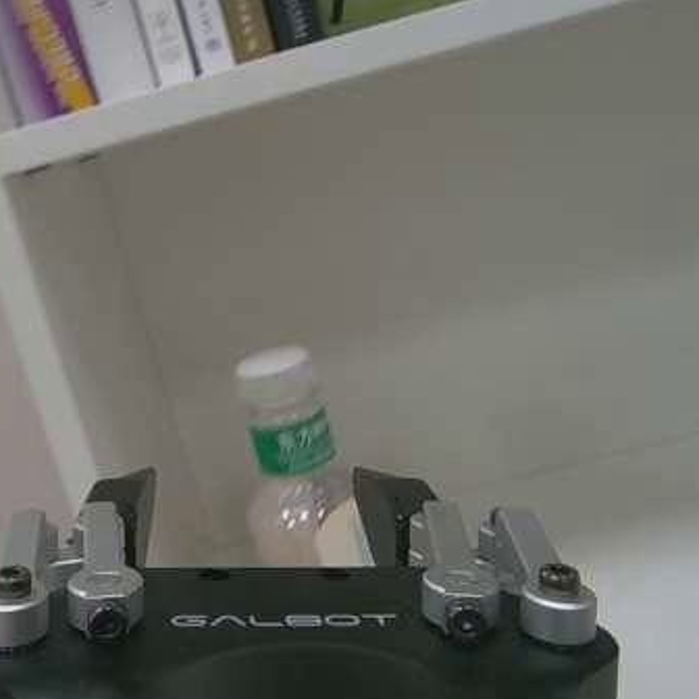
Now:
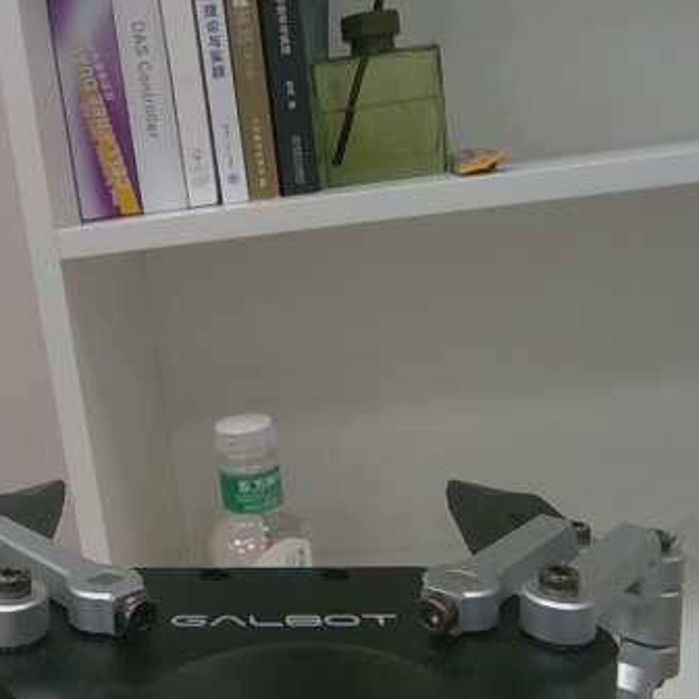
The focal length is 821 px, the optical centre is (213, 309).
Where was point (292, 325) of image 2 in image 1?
[296, 247]
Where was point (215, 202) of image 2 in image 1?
[192, 78]
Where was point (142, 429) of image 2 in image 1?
[138, 395]
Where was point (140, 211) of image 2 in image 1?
[96, 103]
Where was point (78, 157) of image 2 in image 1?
[5, 48]
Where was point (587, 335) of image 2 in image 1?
[644, 207]
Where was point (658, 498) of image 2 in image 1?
out of view
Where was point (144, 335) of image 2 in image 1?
[122, 284]
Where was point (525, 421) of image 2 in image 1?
[583, 319]
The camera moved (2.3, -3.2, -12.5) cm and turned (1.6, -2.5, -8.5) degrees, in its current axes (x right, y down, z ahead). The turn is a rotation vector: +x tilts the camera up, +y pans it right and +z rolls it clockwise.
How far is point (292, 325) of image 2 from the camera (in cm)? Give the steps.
In image 1: (296, 247)
Lens distortion: small
Corrected for the turn = (296, 247) rotated by (-1.6, 2.5, 8.5) degrees = (339, 285)
Parallax in x = 339 − 292 = 47 px
Pixels from centre = 339 − 213 = 126 px
Depth = (focal length × move right − pixels from centre × move ahead) / parallax = (821 × 2.3 − 126 × (-12.5)) / 47 = (1888.3 − (-1575)) / 47 = 3463.3 / 47 = 73.7 cm
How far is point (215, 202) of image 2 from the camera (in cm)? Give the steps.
In image 1: (192, 78)
Lens distortion: small
Corrected for the turn = (192, 78) rotated by (-1.6, 2.5, 8.5) degrees = (260, 104)
Parallax in y = 104 − 202 = -98 px
Pixels from centre = 104 − 309 = -205 px
Depth = (focal length × move down − pixels from centre × move ahead) / parallax = (821 × (-3.2) − (-205) × (-12.5)) / (-98) = (-2627.2 − 2562.5) / (-98) = -5189.7 / (-98) = 53.0 cm
